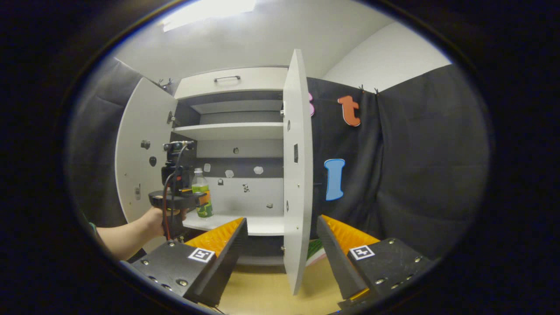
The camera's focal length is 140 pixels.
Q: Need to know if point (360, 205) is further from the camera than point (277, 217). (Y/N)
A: Y
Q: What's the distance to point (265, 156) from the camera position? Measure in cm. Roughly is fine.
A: 73 centimetres
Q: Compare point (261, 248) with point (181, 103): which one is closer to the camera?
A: Point (181, 103)
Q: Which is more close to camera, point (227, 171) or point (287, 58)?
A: Point (227, 171)
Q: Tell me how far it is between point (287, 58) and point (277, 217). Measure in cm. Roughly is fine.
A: 226 centimetres
